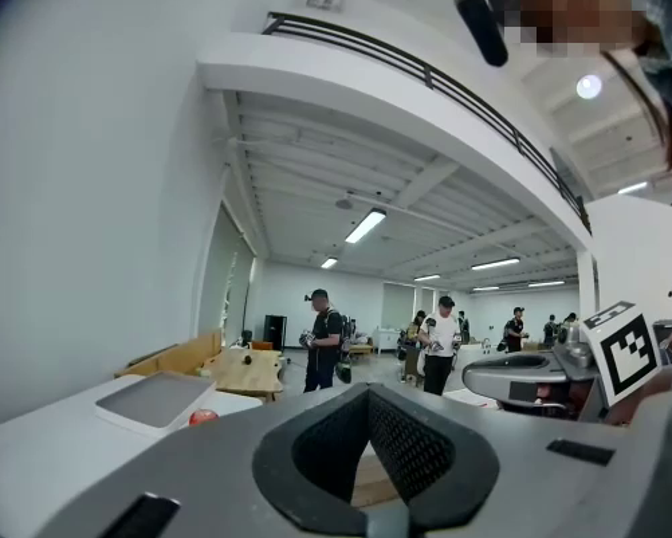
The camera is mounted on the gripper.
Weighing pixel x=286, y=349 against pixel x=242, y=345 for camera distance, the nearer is pixel x=242, y=345.
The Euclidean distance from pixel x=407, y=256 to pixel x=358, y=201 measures 2.51 metres.
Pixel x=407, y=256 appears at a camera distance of 4.75 metres.
